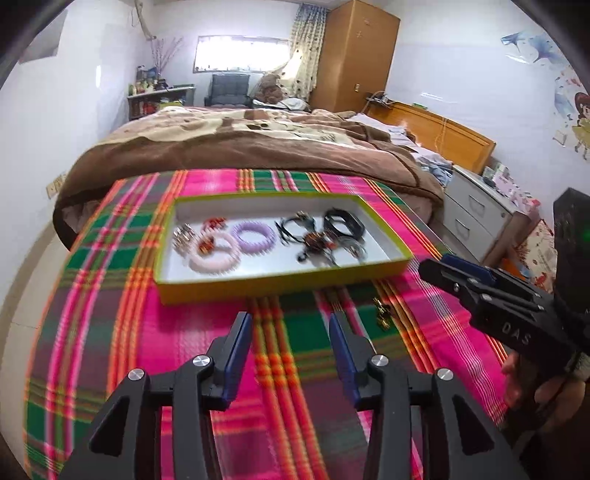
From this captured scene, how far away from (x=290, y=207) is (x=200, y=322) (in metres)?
0.209

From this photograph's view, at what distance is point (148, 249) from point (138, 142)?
67.4 centimetres

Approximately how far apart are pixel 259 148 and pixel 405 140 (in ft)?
3.994

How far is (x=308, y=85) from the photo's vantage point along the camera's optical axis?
7.277 ft

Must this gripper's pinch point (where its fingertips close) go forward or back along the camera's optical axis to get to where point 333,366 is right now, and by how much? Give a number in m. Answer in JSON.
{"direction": "forward", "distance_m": 0.042}

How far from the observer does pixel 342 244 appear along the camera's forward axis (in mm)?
293

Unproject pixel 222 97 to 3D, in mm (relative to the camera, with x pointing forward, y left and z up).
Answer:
(2062, 807, 1863)

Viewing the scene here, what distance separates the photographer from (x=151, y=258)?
223mm

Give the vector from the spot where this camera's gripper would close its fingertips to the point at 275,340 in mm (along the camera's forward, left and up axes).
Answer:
(53, 14, -35)

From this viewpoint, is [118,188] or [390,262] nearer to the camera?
[390,262]

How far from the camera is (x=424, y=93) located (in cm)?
131.3

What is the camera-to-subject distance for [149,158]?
57.7cm

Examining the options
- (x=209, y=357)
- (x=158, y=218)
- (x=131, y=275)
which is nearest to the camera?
(x=209, y=357)

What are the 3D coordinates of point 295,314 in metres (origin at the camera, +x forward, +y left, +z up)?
(0.206, -0.003, -0.052)

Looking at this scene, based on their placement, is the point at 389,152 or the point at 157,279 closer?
the point at 157,279

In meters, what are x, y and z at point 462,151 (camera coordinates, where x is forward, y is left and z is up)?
(1.065, -1.136, 0.709)

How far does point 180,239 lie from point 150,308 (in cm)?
10.1

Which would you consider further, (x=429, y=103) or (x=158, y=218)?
(x=429, y=103)

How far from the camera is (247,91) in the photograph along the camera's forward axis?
83.91 inches

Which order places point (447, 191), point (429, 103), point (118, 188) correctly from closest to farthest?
point (118, 188)
point (447, 191)
point (429, 103)

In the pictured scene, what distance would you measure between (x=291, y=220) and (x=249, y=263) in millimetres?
103

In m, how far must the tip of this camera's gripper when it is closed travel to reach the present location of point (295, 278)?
0.076

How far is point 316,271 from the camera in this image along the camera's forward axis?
206 mm

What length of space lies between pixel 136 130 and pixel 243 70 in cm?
225.7

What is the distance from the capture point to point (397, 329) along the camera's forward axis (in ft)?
0.684

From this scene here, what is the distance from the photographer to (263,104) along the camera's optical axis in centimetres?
209.7

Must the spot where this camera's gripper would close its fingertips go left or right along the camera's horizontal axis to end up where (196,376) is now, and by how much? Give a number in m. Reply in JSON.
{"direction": "left", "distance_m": 0.033}
